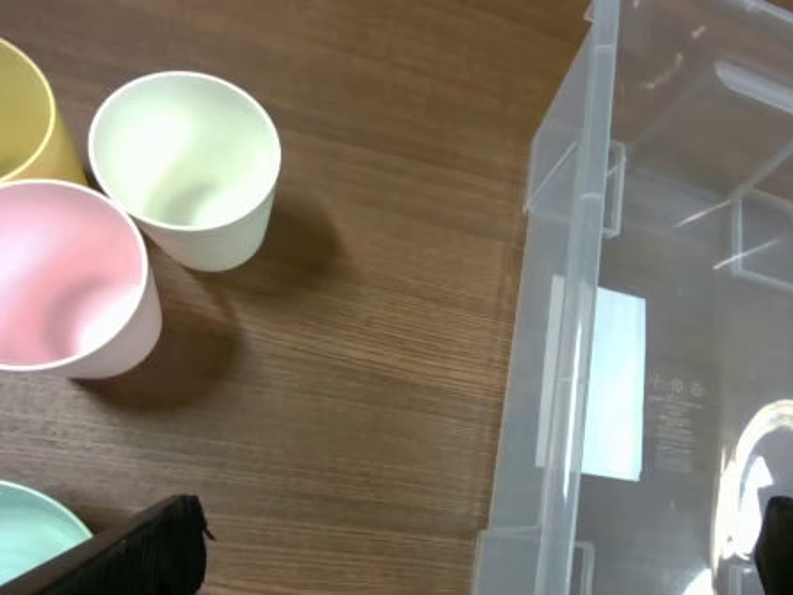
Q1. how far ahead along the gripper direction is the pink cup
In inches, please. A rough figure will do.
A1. Approx. 7 in.

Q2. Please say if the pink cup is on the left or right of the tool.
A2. Left, that's it.

